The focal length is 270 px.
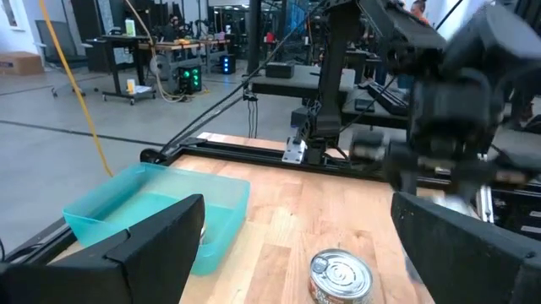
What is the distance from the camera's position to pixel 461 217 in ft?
0.260

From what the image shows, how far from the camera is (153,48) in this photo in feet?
14.237

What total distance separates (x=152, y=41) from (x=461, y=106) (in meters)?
4.803

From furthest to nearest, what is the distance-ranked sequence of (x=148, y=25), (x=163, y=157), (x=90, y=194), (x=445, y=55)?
(x=148, y=25)
(x=163, y=157)
(x=90, y=194)
(x=445, y=55)

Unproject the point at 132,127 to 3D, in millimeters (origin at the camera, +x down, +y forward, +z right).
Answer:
(-339, 3291, -1695)

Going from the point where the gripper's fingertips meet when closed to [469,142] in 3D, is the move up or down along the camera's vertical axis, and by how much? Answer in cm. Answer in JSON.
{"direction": "up", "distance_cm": 3.2}

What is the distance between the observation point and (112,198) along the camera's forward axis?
517 millimetres

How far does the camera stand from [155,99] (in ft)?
14.878

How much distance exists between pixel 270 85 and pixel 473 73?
0.920 meters

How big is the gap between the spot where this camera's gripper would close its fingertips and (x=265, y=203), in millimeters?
483

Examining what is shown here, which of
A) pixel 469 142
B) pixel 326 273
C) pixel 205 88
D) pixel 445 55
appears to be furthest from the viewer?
pixel 205 88

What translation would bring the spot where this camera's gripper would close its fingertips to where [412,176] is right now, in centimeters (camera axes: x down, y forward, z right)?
(0.3, 18.0, 13.8)

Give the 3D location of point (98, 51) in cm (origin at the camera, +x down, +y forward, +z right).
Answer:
(-170.9, 445.1, -285.8)

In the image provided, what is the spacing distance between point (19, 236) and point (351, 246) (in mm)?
2037

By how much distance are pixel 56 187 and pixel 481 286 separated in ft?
8.793

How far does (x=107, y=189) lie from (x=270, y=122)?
3030 millimetres

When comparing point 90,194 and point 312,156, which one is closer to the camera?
point 90,194

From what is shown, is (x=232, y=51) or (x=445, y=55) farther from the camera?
(x=232, y=51)

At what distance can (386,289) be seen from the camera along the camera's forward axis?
39.8cm

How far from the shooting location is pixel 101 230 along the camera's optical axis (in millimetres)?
407

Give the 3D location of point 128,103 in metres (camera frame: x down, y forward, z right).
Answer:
(-0.797, 4.195, -2.214)

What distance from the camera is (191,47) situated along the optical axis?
5064 millimetres

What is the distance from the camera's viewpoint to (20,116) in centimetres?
347.4

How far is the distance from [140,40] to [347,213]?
4.625m

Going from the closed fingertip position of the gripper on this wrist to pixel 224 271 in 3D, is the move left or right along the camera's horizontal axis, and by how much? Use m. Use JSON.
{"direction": "left", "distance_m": 0.084}

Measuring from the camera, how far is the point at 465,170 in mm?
277

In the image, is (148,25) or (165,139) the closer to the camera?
(165,139)
